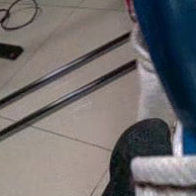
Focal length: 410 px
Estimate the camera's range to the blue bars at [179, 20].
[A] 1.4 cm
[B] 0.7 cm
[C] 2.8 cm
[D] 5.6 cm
D
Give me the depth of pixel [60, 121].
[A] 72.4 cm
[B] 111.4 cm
B
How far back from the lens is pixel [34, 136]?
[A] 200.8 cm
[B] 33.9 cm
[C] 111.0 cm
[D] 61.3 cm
C
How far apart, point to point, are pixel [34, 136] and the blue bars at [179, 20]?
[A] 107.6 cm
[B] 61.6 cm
A
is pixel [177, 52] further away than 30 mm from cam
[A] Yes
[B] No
A
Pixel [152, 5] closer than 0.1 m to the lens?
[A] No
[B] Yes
B
